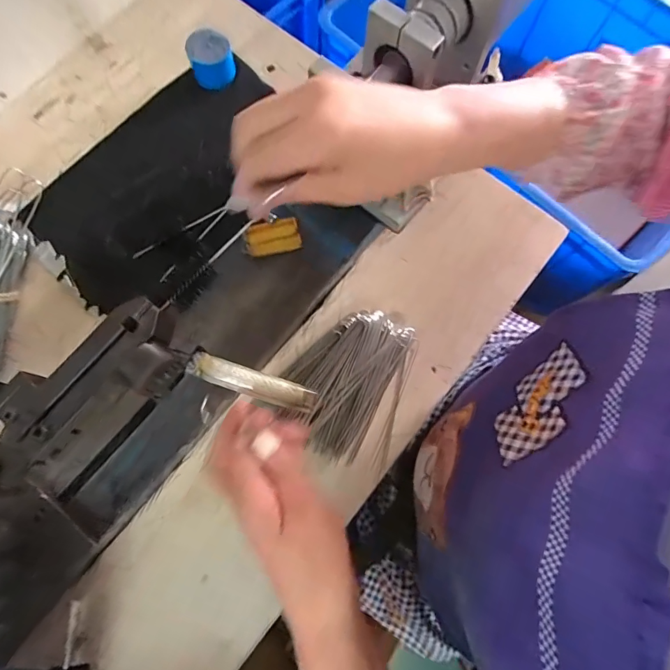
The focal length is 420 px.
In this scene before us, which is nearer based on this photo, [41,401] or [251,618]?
[41,401]

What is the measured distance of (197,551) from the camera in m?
0.390

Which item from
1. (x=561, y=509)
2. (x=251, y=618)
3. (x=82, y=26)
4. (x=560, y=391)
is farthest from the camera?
(x=82, y=26)

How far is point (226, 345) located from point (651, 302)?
0.321m

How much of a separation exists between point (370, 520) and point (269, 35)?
589 mm

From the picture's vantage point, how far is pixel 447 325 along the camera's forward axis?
44.6 centimetres

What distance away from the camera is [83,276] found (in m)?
0.432

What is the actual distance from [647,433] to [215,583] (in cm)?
36.5

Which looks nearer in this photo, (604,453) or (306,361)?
(604,453)

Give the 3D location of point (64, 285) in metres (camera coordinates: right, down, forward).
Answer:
(-0.285, -0.052, 0.439)

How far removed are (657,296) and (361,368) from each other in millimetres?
248

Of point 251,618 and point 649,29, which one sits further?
point 649,29

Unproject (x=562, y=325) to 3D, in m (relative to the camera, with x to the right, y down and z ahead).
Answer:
(0.149, -0.006, 0.273)

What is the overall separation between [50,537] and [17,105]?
1.575ft

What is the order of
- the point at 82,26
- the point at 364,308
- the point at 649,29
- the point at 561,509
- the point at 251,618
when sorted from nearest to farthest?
the point at 561,509 < the point at 251,618 < the point at 364,308 < the point at 82,26 < the point at 649,29

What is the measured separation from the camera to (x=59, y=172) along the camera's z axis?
1.524 feet

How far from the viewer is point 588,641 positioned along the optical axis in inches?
6.12

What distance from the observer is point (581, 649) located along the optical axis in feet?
0.512

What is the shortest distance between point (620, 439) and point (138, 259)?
0.427 metres

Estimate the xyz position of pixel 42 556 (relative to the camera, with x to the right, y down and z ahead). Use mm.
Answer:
(-236, 178, 335)

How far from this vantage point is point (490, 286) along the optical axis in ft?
1.497

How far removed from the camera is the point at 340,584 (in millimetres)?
231

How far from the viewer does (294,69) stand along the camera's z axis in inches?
20.16
